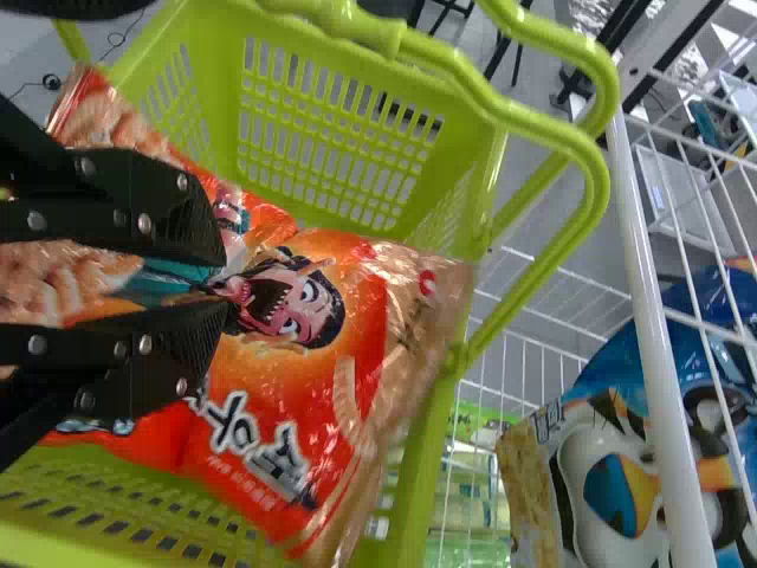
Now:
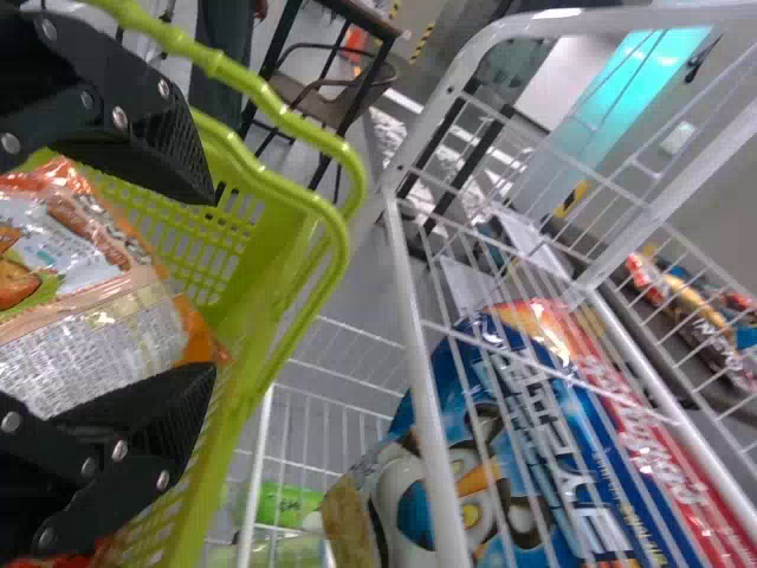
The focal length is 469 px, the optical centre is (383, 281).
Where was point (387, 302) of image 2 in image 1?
[567, 201]
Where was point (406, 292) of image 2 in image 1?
[642, 268]
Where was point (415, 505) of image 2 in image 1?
[608, 480]
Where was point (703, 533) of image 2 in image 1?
out of view
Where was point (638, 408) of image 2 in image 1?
out of view
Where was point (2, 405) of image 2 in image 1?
on the gripper
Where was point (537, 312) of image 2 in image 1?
out of view
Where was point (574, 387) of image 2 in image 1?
out of view
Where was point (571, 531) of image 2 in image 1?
out of view
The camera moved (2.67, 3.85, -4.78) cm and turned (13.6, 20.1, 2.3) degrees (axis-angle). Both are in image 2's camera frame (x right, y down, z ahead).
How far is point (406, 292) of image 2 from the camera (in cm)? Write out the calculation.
Same point in image 1: (642, 268)
Lens distortion: small
Corrected for the turn = (642, 268) rotated by (-13.6, -20.1, -2.3) degrees = (459, 370)
Parallax in y = 370 − 292 = 78 px
Pixels from centre = 370 − 281 = 89 px
Depth = (focal length × move down − pixels from centre × move ahead) ÷ parallax = (469 × 3.85 − 89 × (-4.78)) ÷ 78 = (1805.65 − (-425.42)) ÷ 78 = 2231.07 ÷ 78 = 28.6 cm
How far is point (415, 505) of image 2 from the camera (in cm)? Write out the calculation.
Same point in image 1: (608, 480)
Lens distortion: small
Corrected for the turn = (608, 480) rotated by (-13.6, -20.1, -2.3) degrees = (454, 591)
Parallax in y = 591 − 505 = 86 px
Pixels from centre = 591 − 281 = 310 px
Depth = (focal length × move down − pixels from centre × move ahead) ÷ parallax = (469 × 3.85 − 310 × (-4.78)) ÷ 86 = (1805.65 − (-1481.8)) ÷ 86 = 3287.45 ÷ 86 = 38.2 cm
